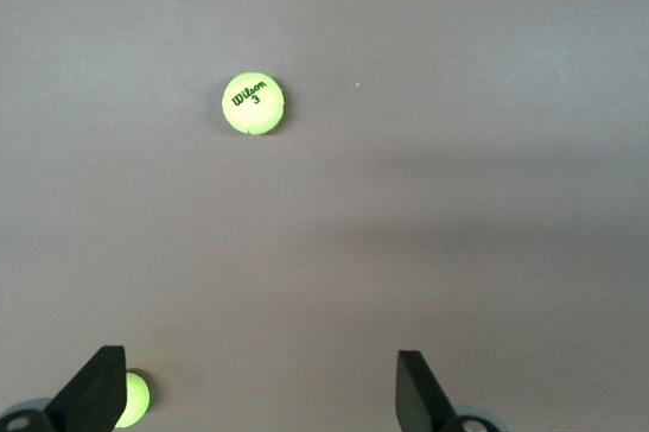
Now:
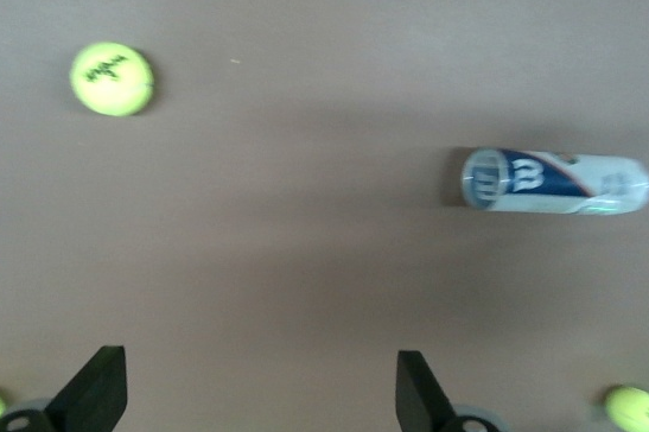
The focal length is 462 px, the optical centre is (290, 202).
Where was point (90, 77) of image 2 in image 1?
[236, 101]
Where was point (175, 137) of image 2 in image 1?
[302, 153]
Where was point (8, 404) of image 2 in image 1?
[152, 387]
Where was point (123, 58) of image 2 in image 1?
[263, 84]
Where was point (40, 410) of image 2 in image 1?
on the gripper
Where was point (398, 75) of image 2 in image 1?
[514, 91]
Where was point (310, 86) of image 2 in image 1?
[426, 104]
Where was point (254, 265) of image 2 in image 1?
[371, 274]
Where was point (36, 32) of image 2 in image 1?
[193, 68]
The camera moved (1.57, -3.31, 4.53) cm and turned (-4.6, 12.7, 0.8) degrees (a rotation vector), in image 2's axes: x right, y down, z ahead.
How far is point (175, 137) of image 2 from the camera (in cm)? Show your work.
Same point in image 1: (302, 153)
Lens distortion: small
With the camera's turn undone = (302, 153) rotated by (4.6, -12.7, -0.8) degrees = (197, 114)
Shift in y = 114 - 137 = -23 px
Pixels from centre = 114 - 202 = -88 px
Depth = (focal length · move down - pixels from centre · move ahead) / shift = (462 · (-3.31) - (-88) · 4.53) / (-23) = (-1529.22 - (-398.64)) / (-23) = -1130.58 / (-23) = 49.2 cm
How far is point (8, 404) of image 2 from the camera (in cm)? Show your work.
Same point in image 1: (152, 387)
Lens distortion: small
With the camera's turn undone = (152, 387) rotated by (4.6, -12.7, -0.8) degrees = (39, 363)
Shift in y = 363 - 404 = -41 px
Pixels from centre = 363 - 202 = 161 px
Depth = (focal length · move down - pixels from centre · move ahead) / shift = (462 · (-3.31) - 161 · 4.53) / (-41) = (-1529.22 - 729.33) / (-41) = -2258.55 / (-41) = 55.1 cm
